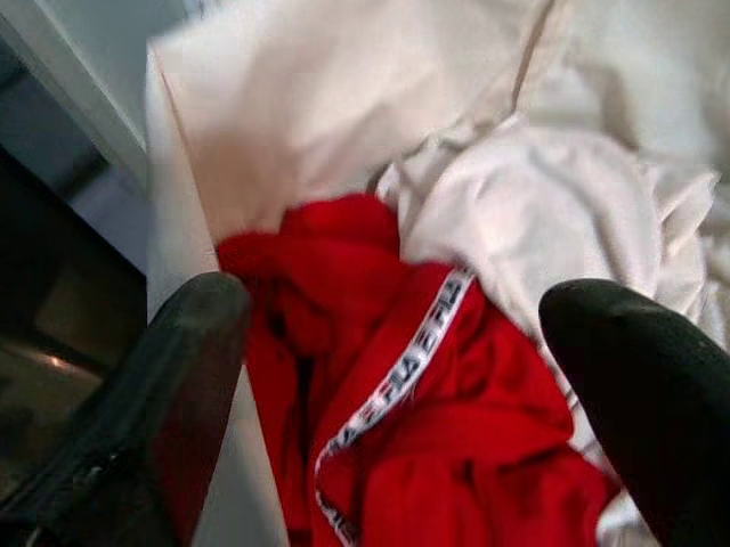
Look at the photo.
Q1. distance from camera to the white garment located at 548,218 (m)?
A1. 0.192

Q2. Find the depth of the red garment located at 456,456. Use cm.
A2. 16.0

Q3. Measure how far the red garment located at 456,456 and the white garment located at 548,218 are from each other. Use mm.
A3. 104

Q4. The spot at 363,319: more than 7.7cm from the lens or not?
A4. Yes

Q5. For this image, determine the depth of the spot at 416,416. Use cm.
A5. 16.9

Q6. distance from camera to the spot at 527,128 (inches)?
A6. 8.5

